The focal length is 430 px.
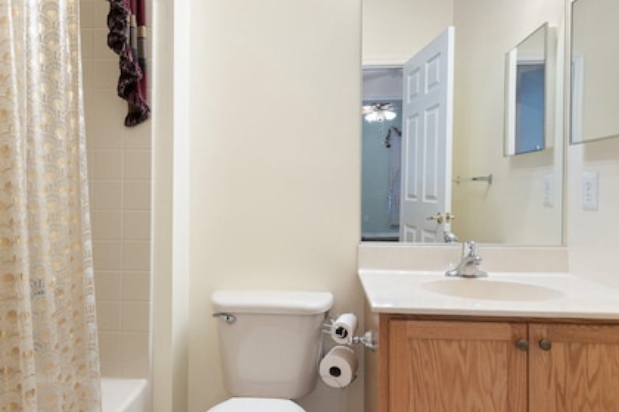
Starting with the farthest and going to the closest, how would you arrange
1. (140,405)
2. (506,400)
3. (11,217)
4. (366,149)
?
(366,149), (140,405), (506,400), (11,217)

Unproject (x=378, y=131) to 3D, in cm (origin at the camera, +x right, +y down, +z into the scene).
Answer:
(28, -30, 177)

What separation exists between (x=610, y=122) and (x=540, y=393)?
880 mm

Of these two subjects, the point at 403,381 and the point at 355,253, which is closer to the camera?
the point at 403,381

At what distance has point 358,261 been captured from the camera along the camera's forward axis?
1.77 metres

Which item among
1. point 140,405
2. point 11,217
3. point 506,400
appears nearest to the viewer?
point 11,217

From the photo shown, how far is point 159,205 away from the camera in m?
1.62

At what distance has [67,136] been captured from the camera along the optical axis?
1.07 metres

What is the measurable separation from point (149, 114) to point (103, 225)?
451mm

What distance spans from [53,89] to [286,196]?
0.96 m

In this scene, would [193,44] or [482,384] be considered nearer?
[482,384]

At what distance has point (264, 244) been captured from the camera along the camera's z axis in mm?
1804

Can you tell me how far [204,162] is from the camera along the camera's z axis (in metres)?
1.80

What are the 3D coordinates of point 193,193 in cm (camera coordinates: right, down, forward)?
(-49, -5, 180)

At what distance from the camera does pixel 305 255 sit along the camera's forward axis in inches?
70.9

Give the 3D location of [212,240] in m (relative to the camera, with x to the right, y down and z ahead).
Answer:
(-0.41, 0.14, 1.80)

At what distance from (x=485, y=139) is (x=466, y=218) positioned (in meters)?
0.33

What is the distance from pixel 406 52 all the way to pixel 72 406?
1644 millimetres

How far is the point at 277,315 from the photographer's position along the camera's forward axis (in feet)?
5.32

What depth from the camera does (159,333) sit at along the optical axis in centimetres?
163

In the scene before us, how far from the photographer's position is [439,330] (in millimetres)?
1200

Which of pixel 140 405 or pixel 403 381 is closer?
pixel 403 381

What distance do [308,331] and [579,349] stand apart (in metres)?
0.85
